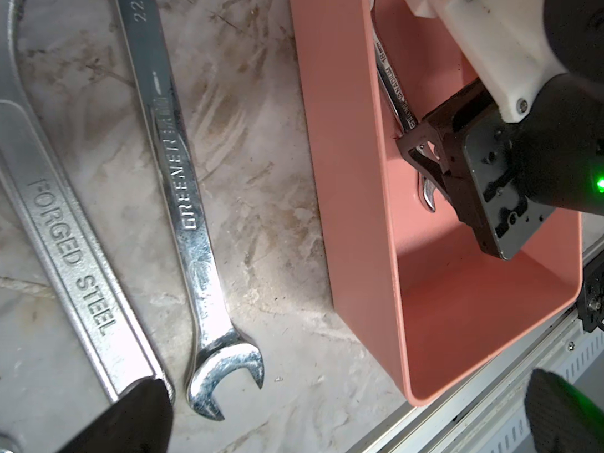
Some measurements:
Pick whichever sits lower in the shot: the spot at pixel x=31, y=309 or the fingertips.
the fingertips
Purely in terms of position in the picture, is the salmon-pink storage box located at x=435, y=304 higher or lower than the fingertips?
higher
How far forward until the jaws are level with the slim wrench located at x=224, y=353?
0.083 metres
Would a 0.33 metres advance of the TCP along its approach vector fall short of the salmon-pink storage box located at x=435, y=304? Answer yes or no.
no
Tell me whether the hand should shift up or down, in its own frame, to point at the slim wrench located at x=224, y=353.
down
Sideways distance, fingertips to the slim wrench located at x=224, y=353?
0.070 metres left
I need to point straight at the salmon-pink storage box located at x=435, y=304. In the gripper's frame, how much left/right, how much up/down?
0.059 metres right, then 0.100 metres down
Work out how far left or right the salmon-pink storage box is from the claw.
0.059 metres right
